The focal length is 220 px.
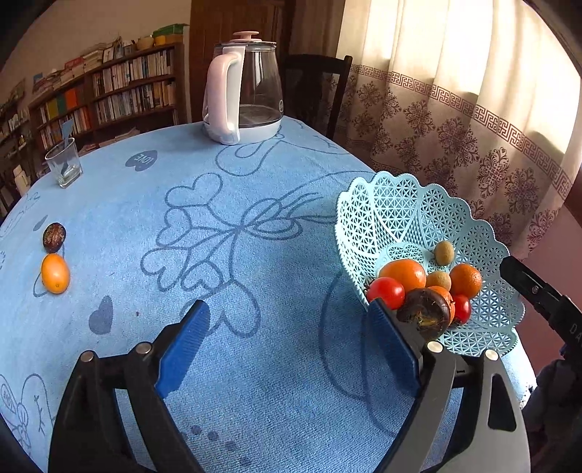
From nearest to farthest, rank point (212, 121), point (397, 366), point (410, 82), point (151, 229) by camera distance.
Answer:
point (397, 366), point (151, 229), point (212, 121), point (410, 82)

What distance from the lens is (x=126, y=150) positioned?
326 mm

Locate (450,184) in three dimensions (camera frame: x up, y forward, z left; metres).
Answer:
(0.164, 0.526, -0.483)

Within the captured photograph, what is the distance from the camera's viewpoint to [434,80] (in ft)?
1.47

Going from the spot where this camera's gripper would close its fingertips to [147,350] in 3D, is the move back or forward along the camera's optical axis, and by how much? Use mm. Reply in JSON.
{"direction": "back", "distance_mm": 66}

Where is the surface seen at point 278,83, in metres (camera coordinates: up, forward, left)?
(0.275, 0.325, 0.018)

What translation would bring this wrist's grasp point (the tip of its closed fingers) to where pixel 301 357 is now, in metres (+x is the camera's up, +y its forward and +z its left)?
(-0.046, 0.007, -0.009)

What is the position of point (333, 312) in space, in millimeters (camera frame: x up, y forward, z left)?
(-56, 164, -34)

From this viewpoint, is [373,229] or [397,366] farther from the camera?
[373,229]

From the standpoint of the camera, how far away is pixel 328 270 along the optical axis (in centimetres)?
19.2

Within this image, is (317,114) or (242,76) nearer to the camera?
(242,76)

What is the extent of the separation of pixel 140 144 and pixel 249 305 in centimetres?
40.0

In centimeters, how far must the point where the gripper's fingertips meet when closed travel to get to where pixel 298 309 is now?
3.8

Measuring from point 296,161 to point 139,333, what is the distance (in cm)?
28.7

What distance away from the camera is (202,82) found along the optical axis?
4.545 feet

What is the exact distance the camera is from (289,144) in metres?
0.35

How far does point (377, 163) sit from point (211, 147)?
28.78 inches

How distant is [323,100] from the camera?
1038mm

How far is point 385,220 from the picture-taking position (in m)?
0.23

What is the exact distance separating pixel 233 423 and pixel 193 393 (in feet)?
0.11

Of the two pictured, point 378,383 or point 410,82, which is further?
point 410,82

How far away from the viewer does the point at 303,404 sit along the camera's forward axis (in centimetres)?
11.5

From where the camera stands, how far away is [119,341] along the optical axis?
123mm

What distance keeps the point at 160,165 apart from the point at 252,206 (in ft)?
0.60

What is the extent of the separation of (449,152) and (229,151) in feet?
2.31

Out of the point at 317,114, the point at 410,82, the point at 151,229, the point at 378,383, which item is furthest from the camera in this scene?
the point at 317,114

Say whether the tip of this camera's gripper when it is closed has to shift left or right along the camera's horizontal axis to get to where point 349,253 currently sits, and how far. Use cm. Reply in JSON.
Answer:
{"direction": "right", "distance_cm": 4.9}
